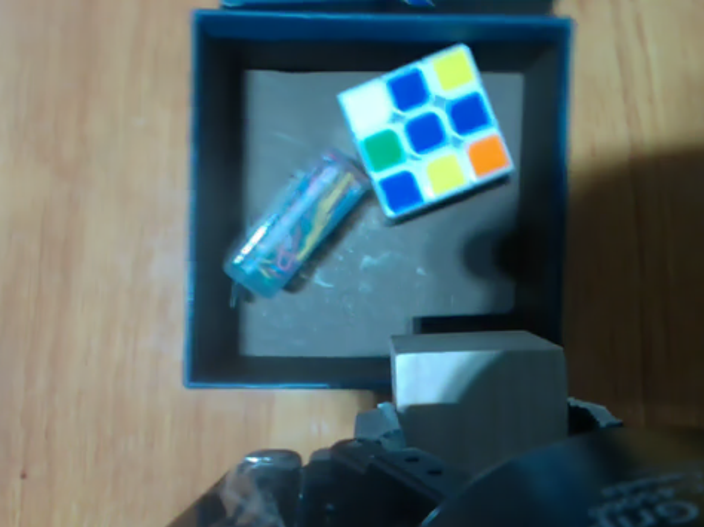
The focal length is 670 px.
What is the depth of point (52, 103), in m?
0.331
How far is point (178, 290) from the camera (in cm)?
33.2
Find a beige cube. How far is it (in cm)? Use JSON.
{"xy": [478, 389], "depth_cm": 17.3}
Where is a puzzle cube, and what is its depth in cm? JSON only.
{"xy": [425, 129], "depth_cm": 27.1}
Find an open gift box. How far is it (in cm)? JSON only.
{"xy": [216, 223], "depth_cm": 29.1}
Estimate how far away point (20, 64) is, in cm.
33.1
